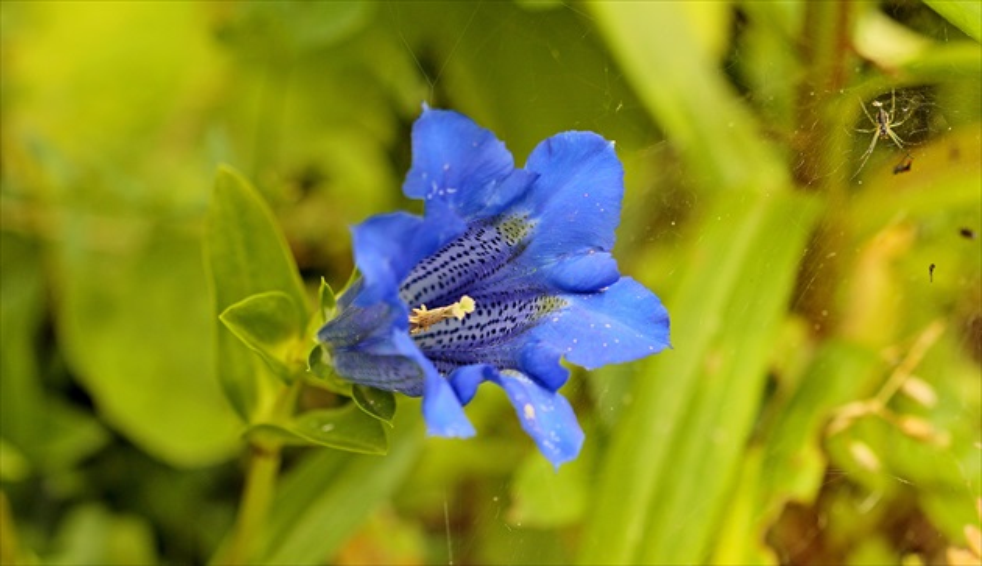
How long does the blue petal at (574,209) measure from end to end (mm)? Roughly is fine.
21 mm.
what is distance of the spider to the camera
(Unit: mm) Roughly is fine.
245 mm.
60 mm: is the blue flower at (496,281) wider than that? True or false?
False.
